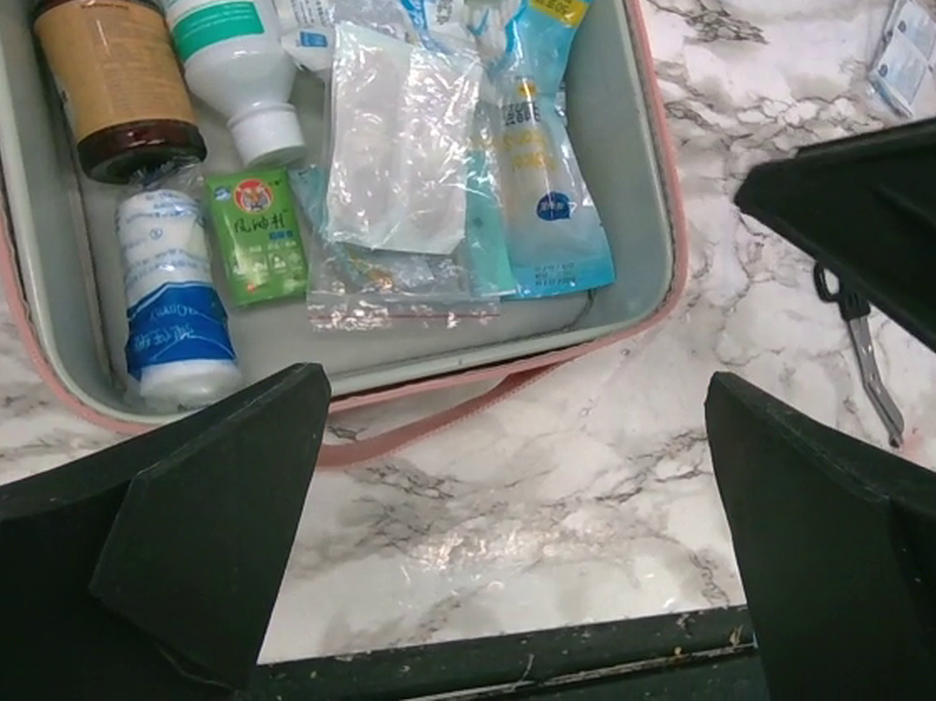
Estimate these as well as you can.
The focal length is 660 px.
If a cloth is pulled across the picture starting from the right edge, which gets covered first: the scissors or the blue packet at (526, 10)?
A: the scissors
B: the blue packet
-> A
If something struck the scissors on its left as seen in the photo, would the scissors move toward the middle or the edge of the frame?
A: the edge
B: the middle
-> A
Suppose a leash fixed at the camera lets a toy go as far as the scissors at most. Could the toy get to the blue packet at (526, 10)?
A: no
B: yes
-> B
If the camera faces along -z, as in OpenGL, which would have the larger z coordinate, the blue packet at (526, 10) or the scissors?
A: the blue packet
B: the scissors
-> A
